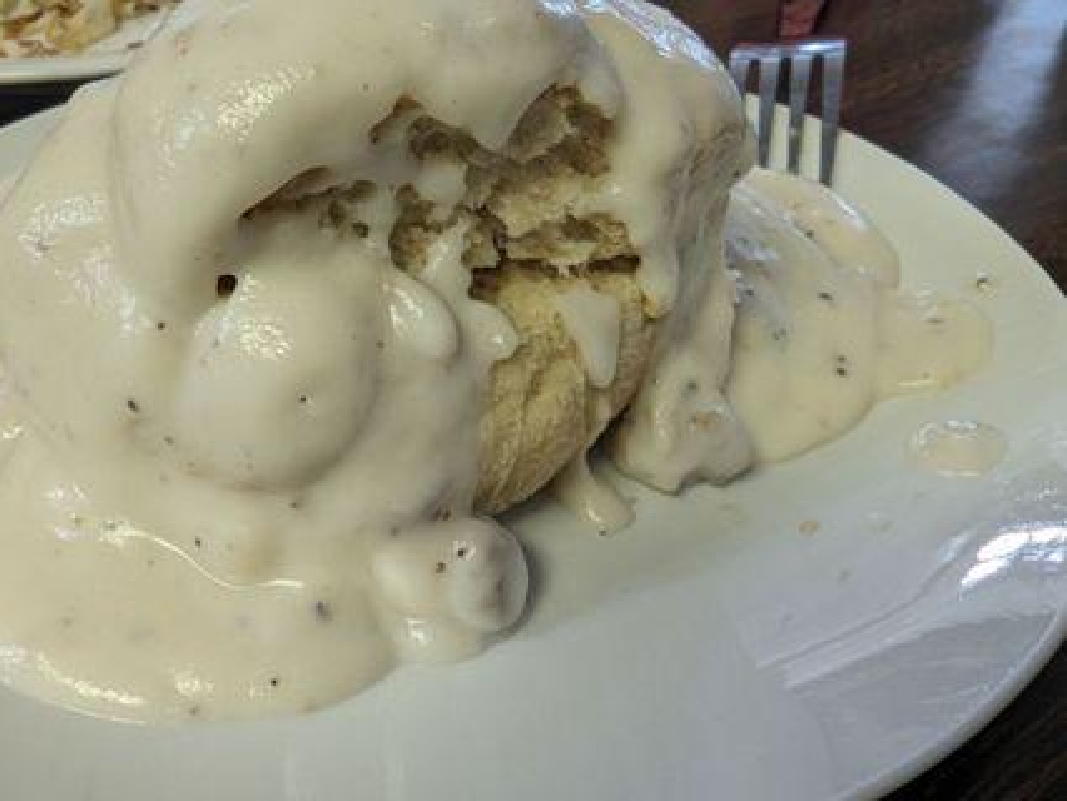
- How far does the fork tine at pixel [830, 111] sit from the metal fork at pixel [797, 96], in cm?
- About 1.1 centimetres, straight-line.
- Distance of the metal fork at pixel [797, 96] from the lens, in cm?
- The camera is 42.8 centimetres from the metal fork at pixel [797, 96].
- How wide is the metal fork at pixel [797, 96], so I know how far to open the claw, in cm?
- 2.1 centimetres wide.
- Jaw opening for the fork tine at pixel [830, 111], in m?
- It measures about 0.004 metres.
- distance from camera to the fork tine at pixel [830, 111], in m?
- Roughly 0.420 metres.
